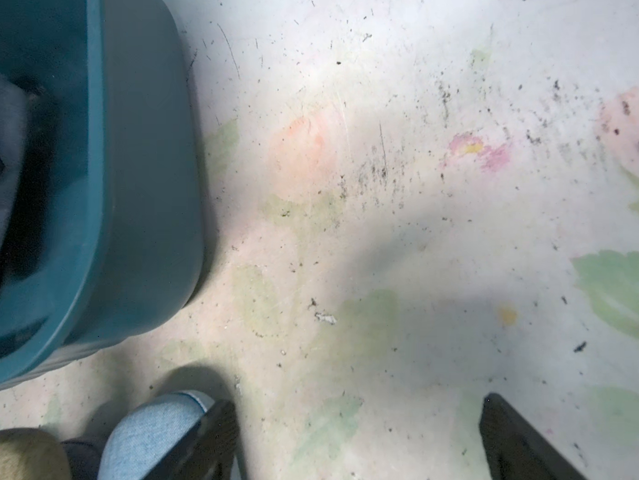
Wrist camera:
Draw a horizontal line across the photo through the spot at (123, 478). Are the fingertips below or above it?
above
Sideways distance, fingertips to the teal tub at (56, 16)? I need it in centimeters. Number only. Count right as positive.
-21.7
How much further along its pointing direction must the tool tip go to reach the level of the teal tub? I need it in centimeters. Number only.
20.3
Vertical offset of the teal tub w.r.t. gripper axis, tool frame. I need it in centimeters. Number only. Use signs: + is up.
+11.8
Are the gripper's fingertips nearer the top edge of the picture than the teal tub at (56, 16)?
no
